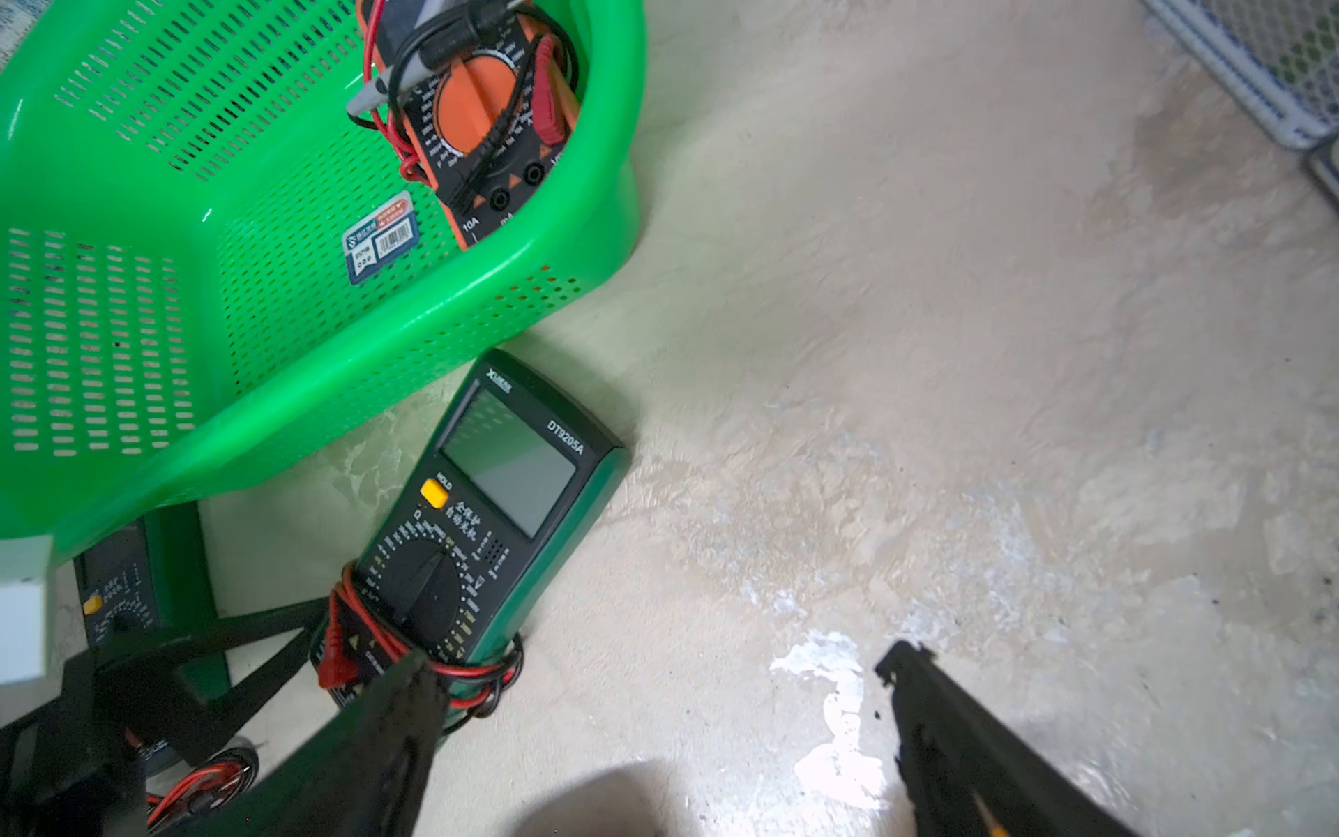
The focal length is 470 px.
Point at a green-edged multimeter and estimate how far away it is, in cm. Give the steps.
Location: (523, 466)
Endpoints: (405, 637), (566, 395)
Size in the image = √((566 − 405)² + (637 − 395)²) = 291 px
Actual size ≈ 12.5 cm
Depth = focal length × actual size / size in the image = 470 × 12.5 / 291 = 20.2 cm
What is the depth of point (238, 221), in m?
0.330
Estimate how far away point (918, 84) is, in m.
0.197
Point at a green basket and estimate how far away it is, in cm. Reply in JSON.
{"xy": [202, 353], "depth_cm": 31.4}
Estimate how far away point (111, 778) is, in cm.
16.3
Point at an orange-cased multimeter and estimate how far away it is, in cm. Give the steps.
Location: (453, 109)
Endpoints: (428, 181), (562, 73)
Size in the image = √((562 − 428)² + (181 − 73)²) = 172 px
Actual size ≈ 7.8 cm
Depth = focal length × actual size / size in the image = 470 × 7.8 / 172 = 21.3 cm
